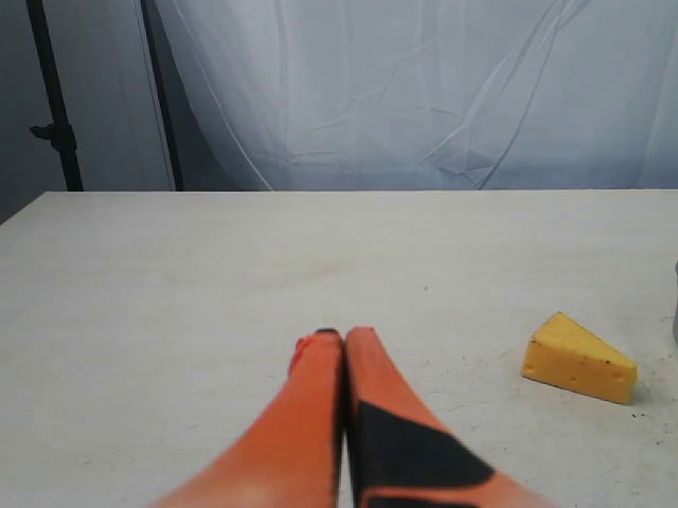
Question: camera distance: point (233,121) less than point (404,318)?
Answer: No.

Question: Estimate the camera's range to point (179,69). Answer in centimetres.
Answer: 71.9 centimeters.

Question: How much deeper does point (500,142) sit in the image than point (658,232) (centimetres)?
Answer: 13.2 centimeters.

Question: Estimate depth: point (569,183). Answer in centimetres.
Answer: 72.6 centimeters.

